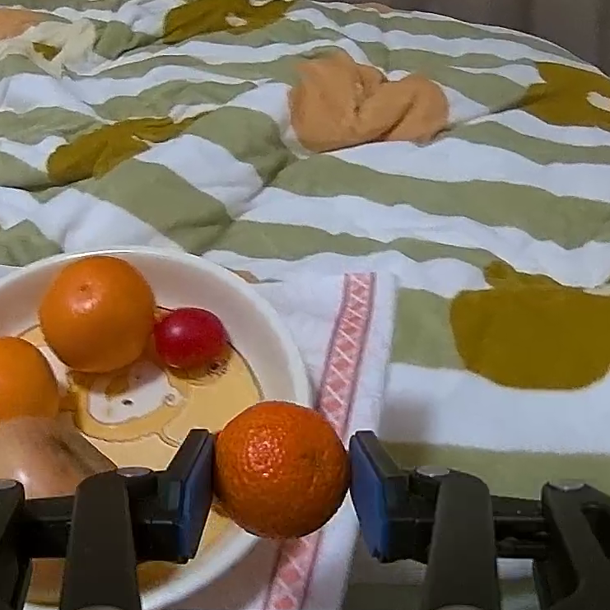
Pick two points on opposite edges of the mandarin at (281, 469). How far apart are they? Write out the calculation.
Actual size ≈ 3.2 cm
Opposite edges: (281, 401), (281, 538)
Size in the image = 538 - 401 = 137 px
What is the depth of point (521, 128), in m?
0.787
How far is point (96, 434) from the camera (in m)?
0.284
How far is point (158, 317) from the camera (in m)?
0.328
